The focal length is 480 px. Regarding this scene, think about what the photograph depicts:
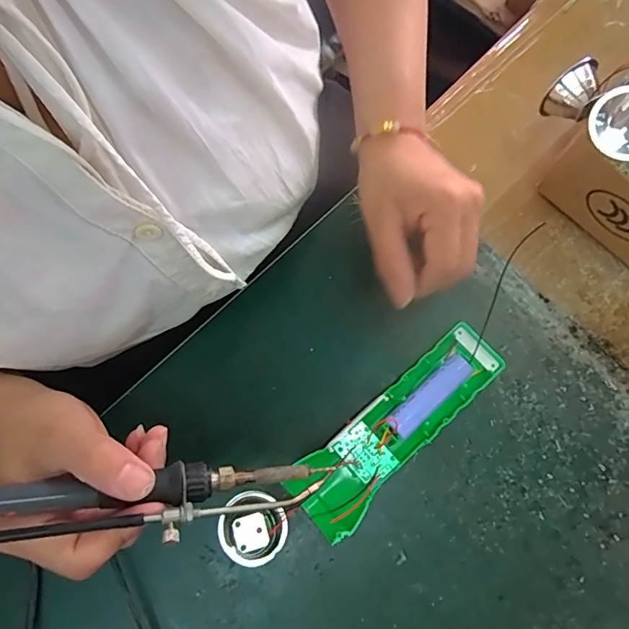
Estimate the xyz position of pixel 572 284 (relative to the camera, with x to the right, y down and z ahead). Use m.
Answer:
(0.184, -0.021, 0.340)

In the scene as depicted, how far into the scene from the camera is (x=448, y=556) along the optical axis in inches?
11.94

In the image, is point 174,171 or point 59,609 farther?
point 59,609

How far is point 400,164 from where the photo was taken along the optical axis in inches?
11.59

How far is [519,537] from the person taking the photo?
304mm

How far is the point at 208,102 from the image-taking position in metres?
0.22

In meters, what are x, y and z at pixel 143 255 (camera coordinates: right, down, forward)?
(-0.088, -0.030, 0.247)

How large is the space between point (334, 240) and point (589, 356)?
200 millimetres

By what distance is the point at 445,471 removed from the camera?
12.52 inches

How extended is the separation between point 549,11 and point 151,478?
46.2cm

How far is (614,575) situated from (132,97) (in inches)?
14.77

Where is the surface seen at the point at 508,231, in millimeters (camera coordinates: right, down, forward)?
(143, -62, 353)

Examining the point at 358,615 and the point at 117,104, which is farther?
the point at 358,615

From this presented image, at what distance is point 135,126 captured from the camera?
20.4 cm

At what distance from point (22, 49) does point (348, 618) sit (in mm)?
331

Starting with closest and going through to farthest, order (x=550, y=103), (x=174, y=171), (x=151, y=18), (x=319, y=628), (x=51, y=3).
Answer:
(x=51, y=3) < (x=151, y=18) < (x=174, y=171) < (x=319, y=628) < (x=550, y=103)

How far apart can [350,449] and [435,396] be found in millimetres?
64

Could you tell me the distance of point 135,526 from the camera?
22.4 cm

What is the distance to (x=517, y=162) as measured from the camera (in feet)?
1.20

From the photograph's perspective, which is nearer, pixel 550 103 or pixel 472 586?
pixel 472 586

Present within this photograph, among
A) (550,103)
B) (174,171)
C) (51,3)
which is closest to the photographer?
(51,3)

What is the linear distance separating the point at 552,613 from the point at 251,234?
295mm

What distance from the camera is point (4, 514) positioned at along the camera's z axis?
21.6cm
